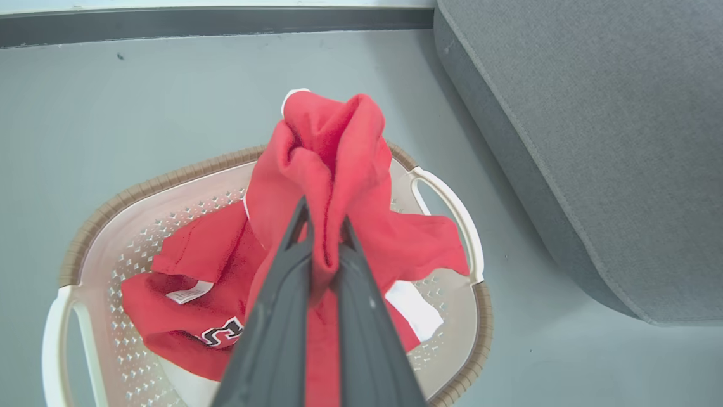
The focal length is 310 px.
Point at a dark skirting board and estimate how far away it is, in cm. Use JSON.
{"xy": [165, 24], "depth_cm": 46.0}
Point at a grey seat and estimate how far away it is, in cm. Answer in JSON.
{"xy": [596, 109], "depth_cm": 31.6}
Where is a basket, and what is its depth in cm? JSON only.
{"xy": [101, 249], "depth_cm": 22.5}
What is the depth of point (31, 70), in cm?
38.3
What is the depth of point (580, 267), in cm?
36.0
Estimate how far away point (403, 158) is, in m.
0.291
